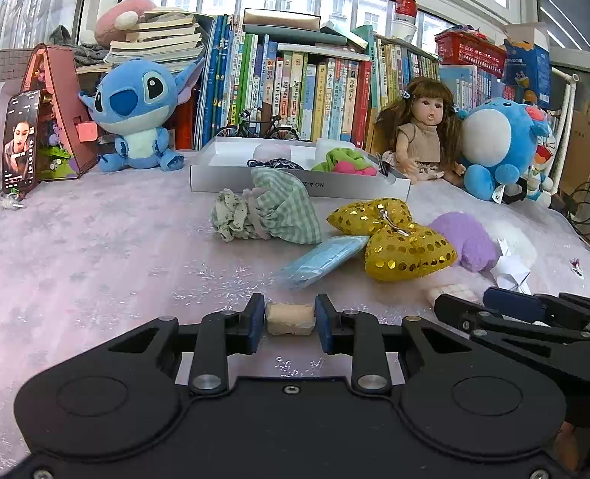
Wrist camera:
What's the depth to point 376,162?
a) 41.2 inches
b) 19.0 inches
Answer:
b)
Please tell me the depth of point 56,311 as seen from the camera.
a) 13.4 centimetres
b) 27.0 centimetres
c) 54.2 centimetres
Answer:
a)
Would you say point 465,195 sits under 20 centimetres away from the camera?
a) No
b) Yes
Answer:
a)
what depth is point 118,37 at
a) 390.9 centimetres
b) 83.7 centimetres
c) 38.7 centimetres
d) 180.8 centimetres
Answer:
c)
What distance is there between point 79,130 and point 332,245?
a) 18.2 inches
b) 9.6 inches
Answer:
a)
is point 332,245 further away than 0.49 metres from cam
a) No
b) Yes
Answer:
a)
